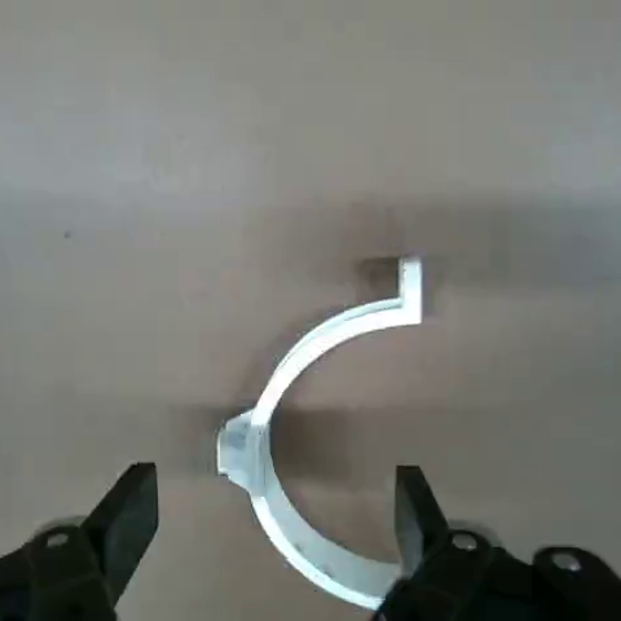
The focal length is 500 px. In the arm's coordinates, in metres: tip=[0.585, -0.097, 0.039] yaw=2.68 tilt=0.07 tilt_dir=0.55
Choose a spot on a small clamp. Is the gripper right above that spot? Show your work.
Small clamp: pixel (260, 456)
Going straight down, the gripper lands at: (289, 429)
Error right in the picture ≈ -0.010 m
Error up in the picture ≈ -0.007 m
Picture right, in the arm's axes = (cos(yaw), sin(yaw)) = (cos(2.68), sin(2.68)) = (-0.895, 0.445)
Picture up, in the arm's axes = (-sin(yaw), cos(yaw)) = (-0.445, -0.895)
Move = error right · picture right + error up · picture up = -0.010 · (-0.895, 0.445) + (-0.007) · (-0.445, -0.895) = (0.012, 0.002) m
Goal = tip + move = (0.585, -0.097) + (0.012, 0.002) = (0.597, -0.095) m
Distance to move = √(0.012² + 0.002²) = 0.012 m
Lined up (within 0.02 m)? 0.012 < 0.02, so yes
